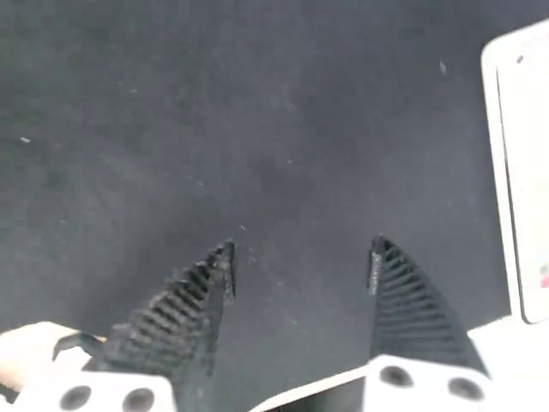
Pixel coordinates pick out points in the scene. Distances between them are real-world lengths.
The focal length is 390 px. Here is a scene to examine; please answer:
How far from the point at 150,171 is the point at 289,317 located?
0.11 m

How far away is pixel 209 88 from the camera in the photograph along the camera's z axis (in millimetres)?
164

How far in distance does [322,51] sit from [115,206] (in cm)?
11.3

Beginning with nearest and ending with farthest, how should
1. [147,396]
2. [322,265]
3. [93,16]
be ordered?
1. [147,396]
2. [93,16]
3. [322,265]

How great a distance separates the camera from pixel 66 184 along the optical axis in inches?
6.63

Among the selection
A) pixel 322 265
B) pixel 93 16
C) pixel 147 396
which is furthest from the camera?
pixel 322 265

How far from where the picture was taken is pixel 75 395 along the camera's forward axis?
75mm

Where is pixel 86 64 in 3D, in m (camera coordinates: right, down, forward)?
(-0.072, -0.054, 0.155)

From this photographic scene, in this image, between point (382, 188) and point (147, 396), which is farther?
point (382, 188)

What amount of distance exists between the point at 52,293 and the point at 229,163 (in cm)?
10.4

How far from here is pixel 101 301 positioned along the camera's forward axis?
18.9 centimetres

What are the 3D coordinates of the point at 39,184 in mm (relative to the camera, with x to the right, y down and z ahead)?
(-98, -7, 167)

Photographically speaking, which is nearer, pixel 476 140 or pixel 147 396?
pixel 147 396

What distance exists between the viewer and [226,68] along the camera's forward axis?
16.1cm

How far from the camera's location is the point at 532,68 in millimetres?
171

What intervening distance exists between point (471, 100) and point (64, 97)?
0.17 m

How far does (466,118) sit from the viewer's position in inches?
7.09

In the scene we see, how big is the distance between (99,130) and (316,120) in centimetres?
9.3

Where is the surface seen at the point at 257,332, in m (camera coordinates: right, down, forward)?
(-0.006, 0.075, 0.220)

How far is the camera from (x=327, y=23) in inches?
6.29

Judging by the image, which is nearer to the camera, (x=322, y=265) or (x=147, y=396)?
(x=147, y=396)

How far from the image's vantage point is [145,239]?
183mm

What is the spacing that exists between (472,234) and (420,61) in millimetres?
98
